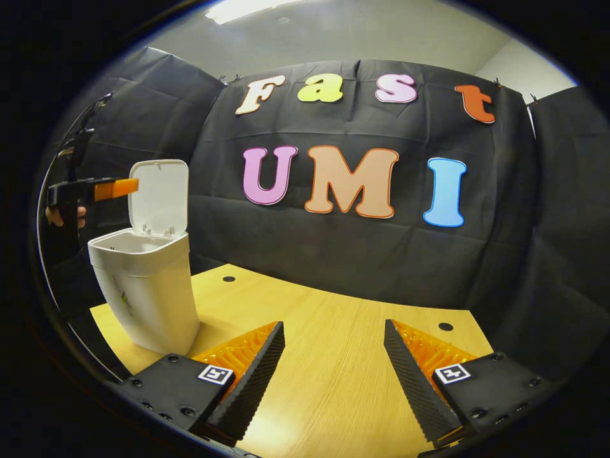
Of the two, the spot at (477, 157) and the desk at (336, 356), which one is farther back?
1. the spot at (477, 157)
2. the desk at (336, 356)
1
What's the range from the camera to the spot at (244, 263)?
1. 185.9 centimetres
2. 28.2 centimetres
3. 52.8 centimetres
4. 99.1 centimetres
4
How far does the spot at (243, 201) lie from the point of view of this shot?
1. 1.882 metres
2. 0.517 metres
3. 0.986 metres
3
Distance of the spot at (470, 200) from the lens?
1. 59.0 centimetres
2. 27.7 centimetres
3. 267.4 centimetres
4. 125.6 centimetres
1
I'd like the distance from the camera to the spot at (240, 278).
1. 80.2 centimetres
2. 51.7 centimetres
1
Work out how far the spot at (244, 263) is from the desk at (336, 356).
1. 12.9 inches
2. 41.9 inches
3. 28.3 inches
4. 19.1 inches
3
